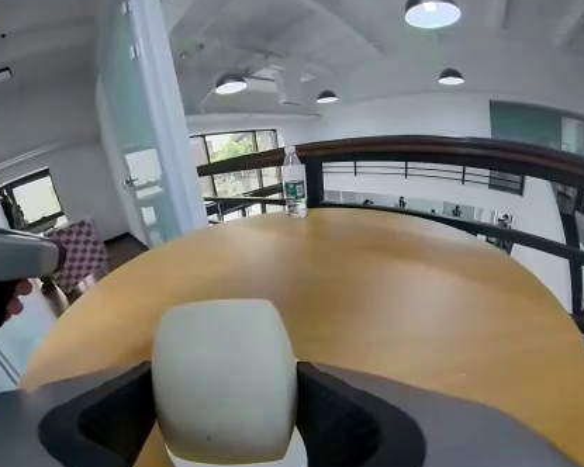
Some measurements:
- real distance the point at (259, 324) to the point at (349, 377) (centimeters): 4
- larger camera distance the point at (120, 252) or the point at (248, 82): point at (248, 82)
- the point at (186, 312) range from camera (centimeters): 7
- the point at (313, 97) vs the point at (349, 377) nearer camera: point at (349, 377)
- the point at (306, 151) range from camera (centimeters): 80
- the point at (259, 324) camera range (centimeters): 8
